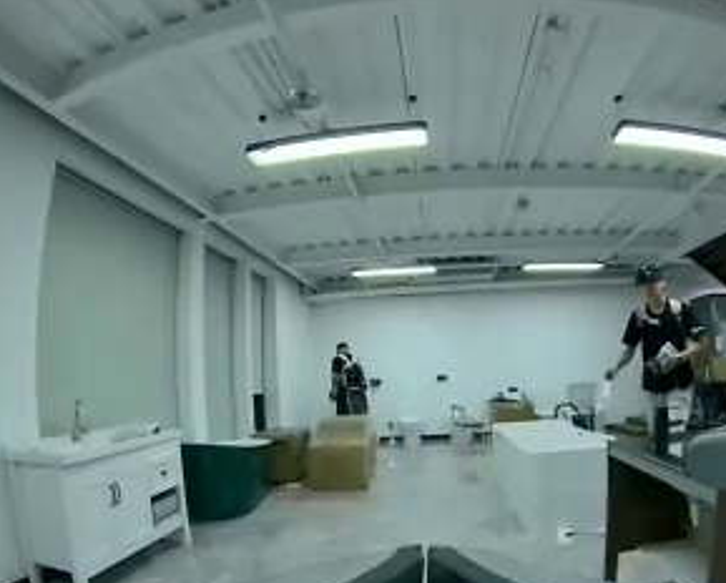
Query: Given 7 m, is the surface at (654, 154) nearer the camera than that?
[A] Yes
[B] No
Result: [A] Yes
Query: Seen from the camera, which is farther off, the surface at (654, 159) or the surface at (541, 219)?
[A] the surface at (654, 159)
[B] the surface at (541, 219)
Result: [B] the surface at (541, 219)
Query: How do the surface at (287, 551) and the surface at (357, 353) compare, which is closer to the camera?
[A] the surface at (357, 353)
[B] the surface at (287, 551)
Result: [B] the surface at (287, 551)
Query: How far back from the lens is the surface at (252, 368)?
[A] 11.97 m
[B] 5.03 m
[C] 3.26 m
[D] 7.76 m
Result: [B] 5.03 m
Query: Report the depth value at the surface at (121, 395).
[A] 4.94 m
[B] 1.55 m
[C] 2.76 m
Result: [C] 2.76 m
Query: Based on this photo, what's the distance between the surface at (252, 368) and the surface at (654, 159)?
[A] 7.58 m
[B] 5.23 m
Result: [B] 5.23 m
